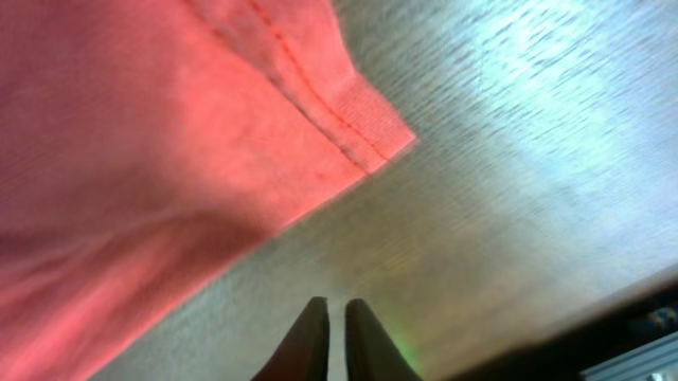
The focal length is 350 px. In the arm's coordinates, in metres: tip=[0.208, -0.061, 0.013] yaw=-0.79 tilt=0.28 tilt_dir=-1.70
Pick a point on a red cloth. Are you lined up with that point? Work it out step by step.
Red cloth: at (196, 118)
Spot straight below the gripper: (321, 239)
Offset right in the image ≈ -0.030 m
Offset up in the image ≈ 0.048 m
Image right, in the arm's axes = (cos(yaw), sin(yaw)) = (cos(-0.79), sin(-0.79)) = (0.704, -0.710)
Image up, in the arm's axes = (-sin(yaw), cos(yaw)) = (0.710, 0.704)
Move = offset right × image right + offset up × image up = -0.030 × (0.704, -0.710) + 0.048 × (0.710, 0.704) = (0.013, 0.055) m
Target = tip + move = (0.208, -0.061) + (0.013, 0.055) = (0.221, -0.006) m
Length of the move = √(0.013² + 0.055²) = 0.057 m
Lined up (within 0.02 m)? 0.057 ≥ 0.02, so no
